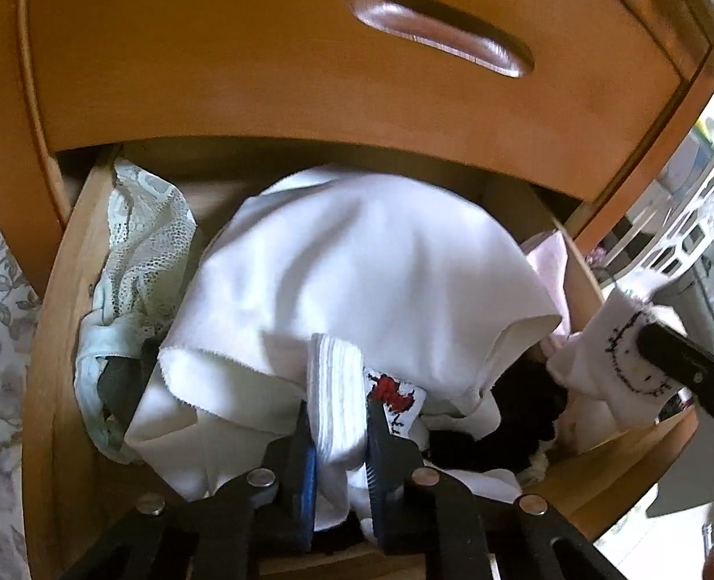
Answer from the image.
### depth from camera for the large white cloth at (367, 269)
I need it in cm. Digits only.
14

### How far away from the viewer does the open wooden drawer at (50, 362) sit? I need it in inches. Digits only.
4

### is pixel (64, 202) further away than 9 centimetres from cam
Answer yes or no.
yes

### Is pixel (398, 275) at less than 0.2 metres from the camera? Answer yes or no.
yes

